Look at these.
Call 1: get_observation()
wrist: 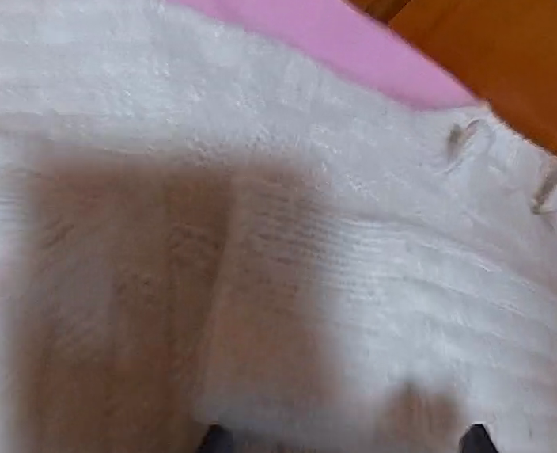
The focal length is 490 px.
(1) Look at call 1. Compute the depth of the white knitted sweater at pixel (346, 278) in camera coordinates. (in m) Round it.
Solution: approx. 0.16 meters
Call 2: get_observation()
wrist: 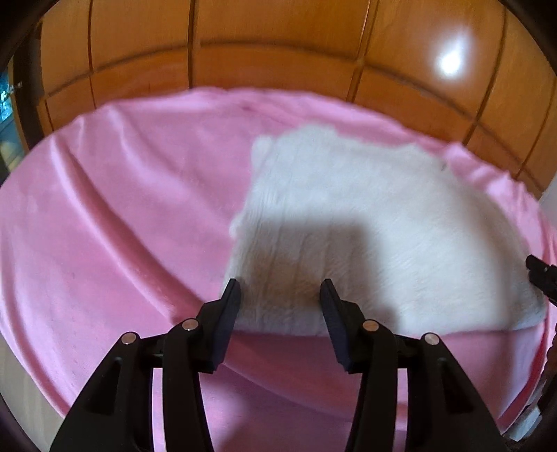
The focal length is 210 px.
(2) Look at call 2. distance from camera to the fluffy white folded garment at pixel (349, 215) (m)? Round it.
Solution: approx. 0.16 meters
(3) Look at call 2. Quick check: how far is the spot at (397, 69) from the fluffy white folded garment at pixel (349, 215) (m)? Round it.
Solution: approx. 0.45 meters
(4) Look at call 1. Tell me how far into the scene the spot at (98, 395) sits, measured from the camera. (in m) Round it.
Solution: approx. 0.11 meters
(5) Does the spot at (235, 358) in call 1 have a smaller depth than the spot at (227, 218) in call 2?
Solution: yes
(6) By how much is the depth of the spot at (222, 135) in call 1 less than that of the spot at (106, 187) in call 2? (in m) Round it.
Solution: 0.03 meters
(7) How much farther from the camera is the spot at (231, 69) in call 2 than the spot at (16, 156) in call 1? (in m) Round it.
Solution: 0.27 meters
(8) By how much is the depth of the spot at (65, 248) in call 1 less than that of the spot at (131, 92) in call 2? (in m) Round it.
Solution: 0.28 meters
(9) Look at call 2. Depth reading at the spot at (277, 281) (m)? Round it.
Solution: approx. 0.13 meters
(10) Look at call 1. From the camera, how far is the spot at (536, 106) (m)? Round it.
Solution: approx. 0.35 meters
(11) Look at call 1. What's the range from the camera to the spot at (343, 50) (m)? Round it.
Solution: approx. 0.25 meters
